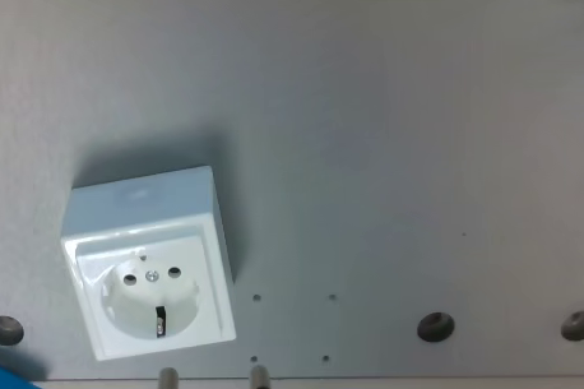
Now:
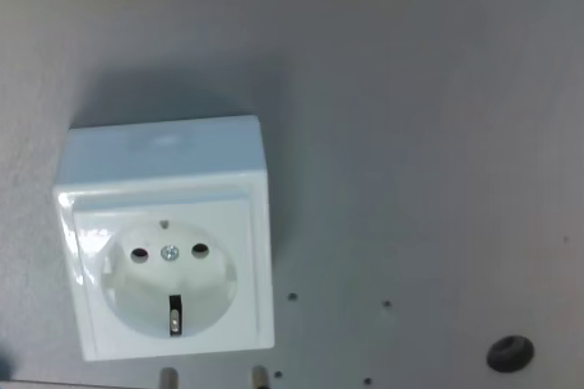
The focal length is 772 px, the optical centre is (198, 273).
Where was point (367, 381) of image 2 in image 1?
[326, 358]
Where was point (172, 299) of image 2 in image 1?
[158, 309]
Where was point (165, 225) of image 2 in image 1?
[143, 258]
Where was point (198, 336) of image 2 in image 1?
[177, 335]
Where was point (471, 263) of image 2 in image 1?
[391, 260]
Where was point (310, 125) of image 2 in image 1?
[251, 169]
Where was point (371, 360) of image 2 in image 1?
[325, 341]
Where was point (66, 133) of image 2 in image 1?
[70, 192]
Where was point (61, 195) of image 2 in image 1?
[67, 243]
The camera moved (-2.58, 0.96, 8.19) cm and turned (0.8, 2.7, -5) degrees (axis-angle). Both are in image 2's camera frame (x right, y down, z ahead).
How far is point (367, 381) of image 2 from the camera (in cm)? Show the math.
Same point in image 1: (326, 358)
Lens distortion: small
With the camera's turn undone = (326, 358) rotated by (-0.8, -2.7, 5) degrees = (281, 378)
Shift in x = 281 - 367 = -86 px
Pixels from centre = 281 - 198 = 83 px
Depth = (focal length * move right - pixels from centre * move ahead) / shift = (772 * (-2.58) - 83 * 8.19) / (-86) = (-1991.76 - 679.77) / (-86) = -2671.53 / (-86) = 31.1 cm
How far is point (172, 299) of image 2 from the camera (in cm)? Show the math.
Same point in image 1: (158, 309)
Lens distortion: small
With the camera's turn undone = (158, 309) rotated by (-0.8, -2.7, 5) degrees = (118, 315)
Shift in x = 118 - 172 = -54 px
Pixels from centre = 118 - 198 = -80 px
Depth = (focal length * move right - pixels from centre * move ahead) / shift = (772 * (-2.58) - (-80) * 8.19) / (-54) = (-1991.76 - (-655.2)) / (-54) = -1336.56 / (-54) = 24.8 cm
